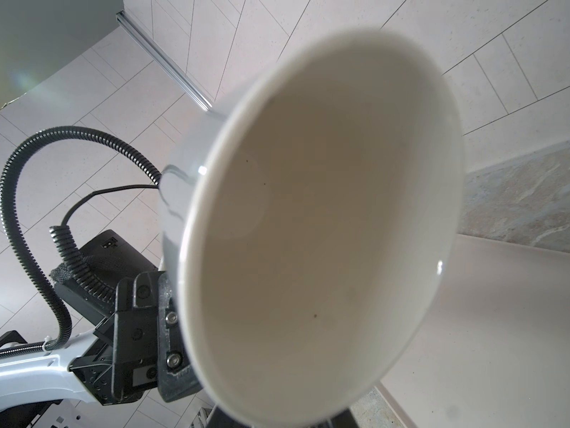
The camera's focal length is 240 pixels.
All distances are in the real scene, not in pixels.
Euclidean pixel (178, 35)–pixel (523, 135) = 87.6 cm
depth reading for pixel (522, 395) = 23.8 cm
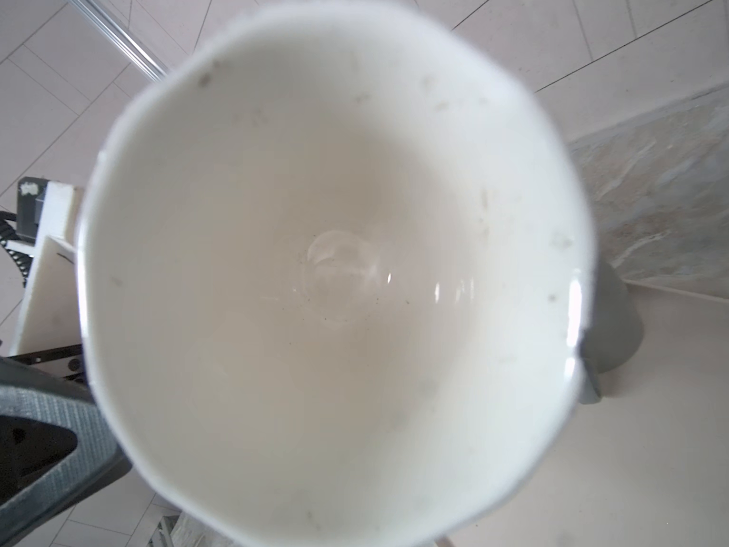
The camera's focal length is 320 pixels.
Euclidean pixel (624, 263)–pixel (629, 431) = 14.9 cm
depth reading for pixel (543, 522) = 24.1 cm
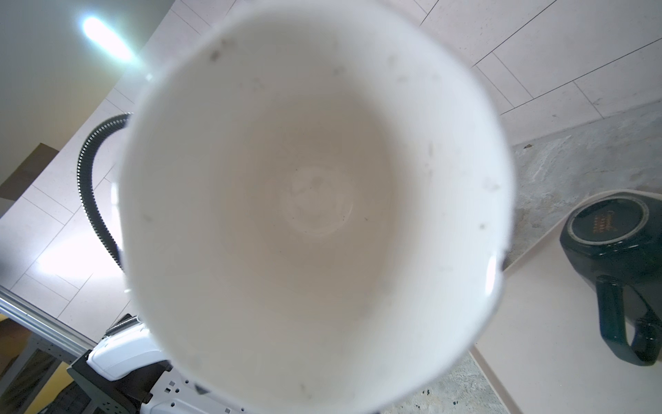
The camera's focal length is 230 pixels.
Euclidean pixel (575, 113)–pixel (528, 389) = 46.3 cm
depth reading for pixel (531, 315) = 30.1 cm
